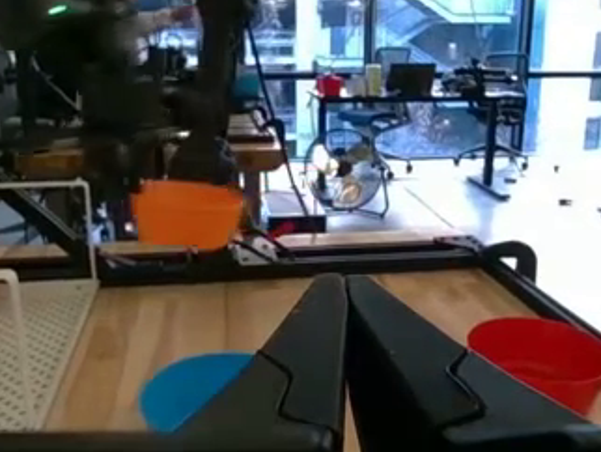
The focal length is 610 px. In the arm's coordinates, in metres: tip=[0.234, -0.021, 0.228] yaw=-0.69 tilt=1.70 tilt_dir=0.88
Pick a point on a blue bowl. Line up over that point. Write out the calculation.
Blue bowl: at (180, 391)
Where the gripper would land: below the image
Gap right in the image ≈ -0.111 m
Gap up in the image ≈ 0.330 m
Image right, in the arm's axes = (cos(yaw), sin(yaw)) = (cos(-0.69), sin(-0.69)) = (0.771, -0.637)
Image up, in the arm's axes = (-sin(yaw), cos(yaw)) = (0.637, 0.771)
Move = gap right * image right + gap up * image up = -0.111 * (0.771, -0.637) + 0.330 * (0.637, 0.771) = (0.125, 0.325) m
Target = tip + move = (0.234, -0.021) + (0.125, 0.325) = (0.359, 0.304) m
Length of the move = sqrt(0.125^2 + 0.325^2) = 0.348 m
Lined up before moving (within 0.02 m)? 0.348 >= 0.02, so no
